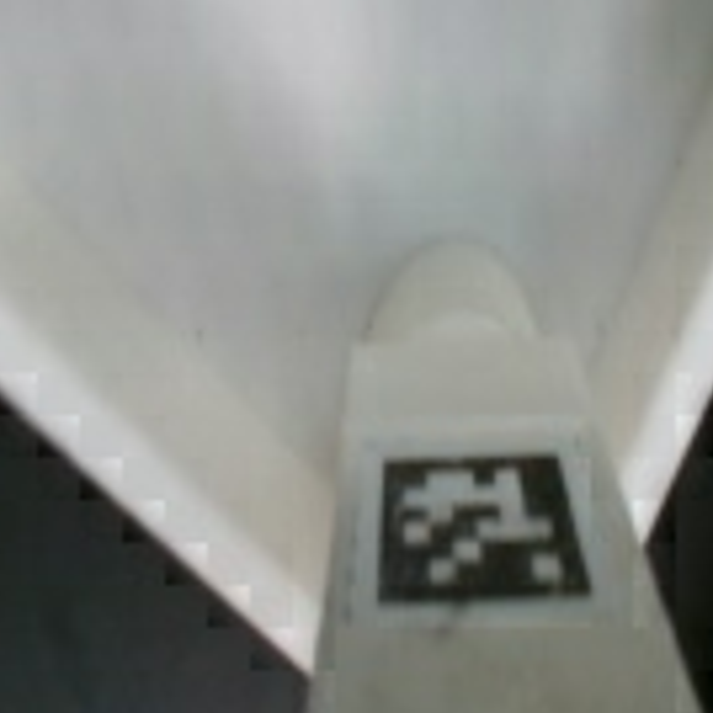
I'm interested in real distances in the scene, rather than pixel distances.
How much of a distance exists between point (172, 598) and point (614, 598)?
0.105 m

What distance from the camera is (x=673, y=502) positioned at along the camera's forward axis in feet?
0.501

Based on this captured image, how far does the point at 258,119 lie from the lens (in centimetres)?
14.2

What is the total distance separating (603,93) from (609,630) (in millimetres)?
79

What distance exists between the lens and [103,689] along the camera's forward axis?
0.166m

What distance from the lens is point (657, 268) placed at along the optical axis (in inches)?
5.45

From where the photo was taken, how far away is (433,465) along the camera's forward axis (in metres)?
0.092

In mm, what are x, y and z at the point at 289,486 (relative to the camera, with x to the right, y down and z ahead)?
(-12, 13, 149)

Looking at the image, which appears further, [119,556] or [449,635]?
[119,556]

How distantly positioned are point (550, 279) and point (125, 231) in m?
0.073

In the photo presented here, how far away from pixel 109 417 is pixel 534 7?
0.075 meters

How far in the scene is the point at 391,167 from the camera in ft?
0.467

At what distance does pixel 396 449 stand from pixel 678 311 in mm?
54

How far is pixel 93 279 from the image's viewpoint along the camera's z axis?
5.76 inches

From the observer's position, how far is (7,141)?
145mm

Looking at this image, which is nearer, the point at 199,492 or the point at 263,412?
the point at 199,492

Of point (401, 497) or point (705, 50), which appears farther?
point (705, 50)

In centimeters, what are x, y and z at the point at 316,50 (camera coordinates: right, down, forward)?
(-0.6, -2.8, 14.0)

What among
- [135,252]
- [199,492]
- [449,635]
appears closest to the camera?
[449,635]

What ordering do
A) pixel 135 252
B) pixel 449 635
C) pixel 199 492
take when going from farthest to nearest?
pixel 135 252 > pixel 199 492 > pixel 449 635

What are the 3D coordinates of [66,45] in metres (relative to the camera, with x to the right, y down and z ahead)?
(-0.046, -0.028, 0.142)

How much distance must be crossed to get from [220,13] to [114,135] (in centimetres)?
2.1

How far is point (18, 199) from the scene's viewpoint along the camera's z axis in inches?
5.68
